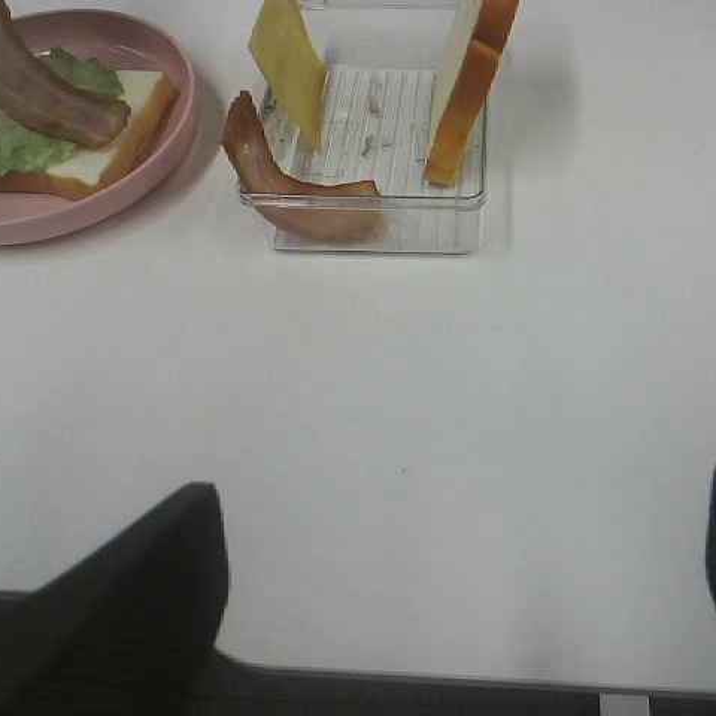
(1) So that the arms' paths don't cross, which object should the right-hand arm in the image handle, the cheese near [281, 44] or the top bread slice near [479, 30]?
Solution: The top bread slice
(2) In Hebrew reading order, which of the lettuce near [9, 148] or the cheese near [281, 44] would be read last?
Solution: The lettuce
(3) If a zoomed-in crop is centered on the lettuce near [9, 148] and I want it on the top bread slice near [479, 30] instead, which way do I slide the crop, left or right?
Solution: Right
